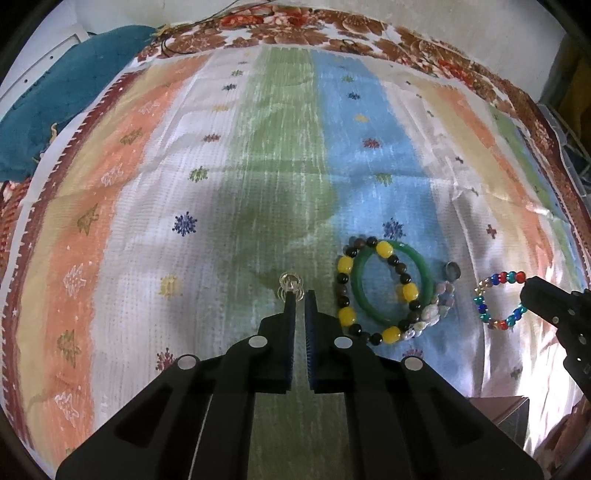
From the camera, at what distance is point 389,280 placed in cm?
17.9

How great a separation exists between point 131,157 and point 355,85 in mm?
354

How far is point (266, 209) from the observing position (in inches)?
7.72

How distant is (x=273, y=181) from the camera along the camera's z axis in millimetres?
209

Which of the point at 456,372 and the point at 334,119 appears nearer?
the point at 456,372

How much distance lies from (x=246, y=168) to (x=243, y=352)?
18.4cm

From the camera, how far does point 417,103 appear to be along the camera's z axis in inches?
12.20

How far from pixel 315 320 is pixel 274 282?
80 mm

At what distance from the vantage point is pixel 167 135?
22.6 cm

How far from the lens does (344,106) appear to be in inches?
10.79

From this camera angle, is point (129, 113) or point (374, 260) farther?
point (129, 113)

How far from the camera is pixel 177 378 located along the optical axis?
0.057m

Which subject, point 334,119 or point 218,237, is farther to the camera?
point 334,119

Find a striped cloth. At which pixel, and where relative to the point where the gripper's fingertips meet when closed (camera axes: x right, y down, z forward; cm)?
[207,177], offset (-9.0, -10.0, 7.3)

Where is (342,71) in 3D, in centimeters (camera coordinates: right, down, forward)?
(8.0, -32.0, 32.8)

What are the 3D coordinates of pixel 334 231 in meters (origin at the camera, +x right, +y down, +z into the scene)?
(0.030, -0.010, 0.193)

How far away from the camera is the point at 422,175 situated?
228 mm

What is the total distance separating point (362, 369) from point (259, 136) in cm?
24.4
